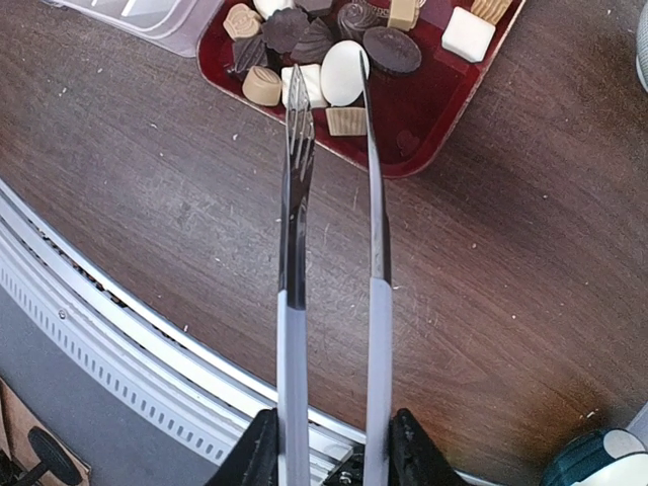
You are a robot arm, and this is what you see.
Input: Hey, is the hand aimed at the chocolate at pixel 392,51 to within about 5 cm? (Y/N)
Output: N
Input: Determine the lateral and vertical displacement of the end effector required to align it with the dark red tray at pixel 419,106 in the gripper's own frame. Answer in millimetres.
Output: right: 53; up: 84
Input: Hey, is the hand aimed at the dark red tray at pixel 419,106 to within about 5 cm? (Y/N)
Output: N
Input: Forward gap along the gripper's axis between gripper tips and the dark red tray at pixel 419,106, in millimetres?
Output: 149
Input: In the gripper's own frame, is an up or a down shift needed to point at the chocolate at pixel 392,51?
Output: up
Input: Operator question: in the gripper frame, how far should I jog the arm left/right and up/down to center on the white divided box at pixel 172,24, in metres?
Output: left: 0.093; up: 0.138
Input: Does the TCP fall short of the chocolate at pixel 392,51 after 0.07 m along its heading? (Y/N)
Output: Y
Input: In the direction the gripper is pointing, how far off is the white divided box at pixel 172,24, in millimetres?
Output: 132
